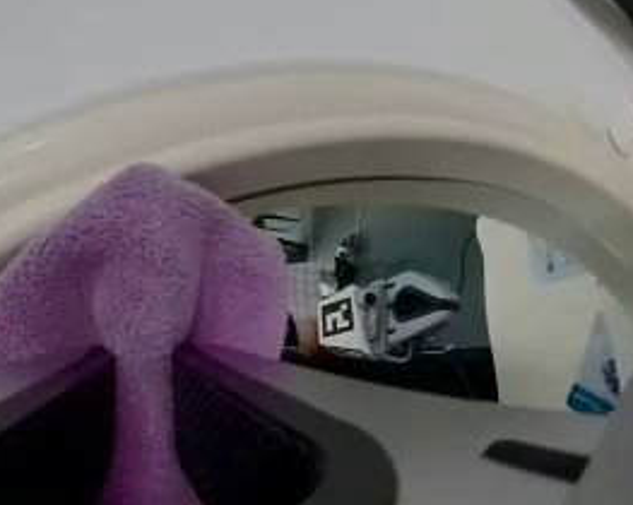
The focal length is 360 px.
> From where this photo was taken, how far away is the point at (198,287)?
The estimated depth of the point at (198,287) from the camera is 108 mm.
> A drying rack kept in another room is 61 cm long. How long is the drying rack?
The drying rack is 61 cm long.
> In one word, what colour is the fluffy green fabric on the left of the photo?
Purple
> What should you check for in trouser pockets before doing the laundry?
Forgotten items such as tissues or coins
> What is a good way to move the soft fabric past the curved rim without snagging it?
Gather it and lift it clear
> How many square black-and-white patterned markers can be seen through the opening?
Just one
